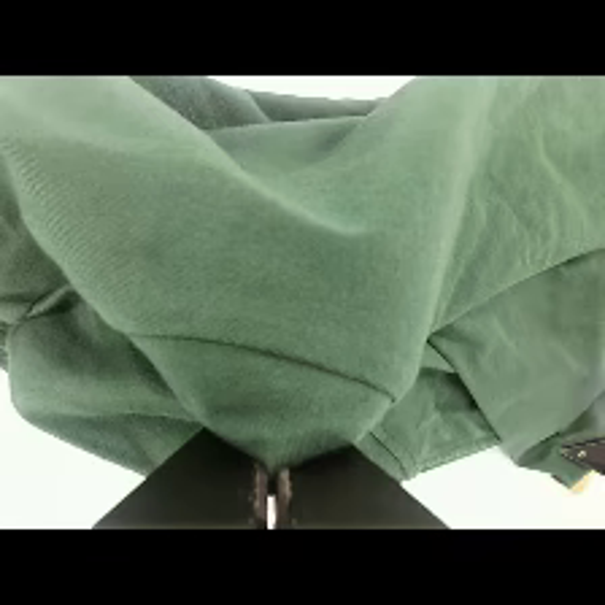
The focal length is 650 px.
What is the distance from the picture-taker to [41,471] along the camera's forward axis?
22.1 cm

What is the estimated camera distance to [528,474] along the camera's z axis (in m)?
0.411

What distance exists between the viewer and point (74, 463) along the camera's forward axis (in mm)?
228

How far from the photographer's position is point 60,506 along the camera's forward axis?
0.229m

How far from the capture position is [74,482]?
23.0 cm

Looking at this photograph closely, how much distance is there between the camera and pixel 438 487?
14.06 inches

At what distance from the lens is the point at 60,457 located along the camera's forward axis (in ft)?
0.737
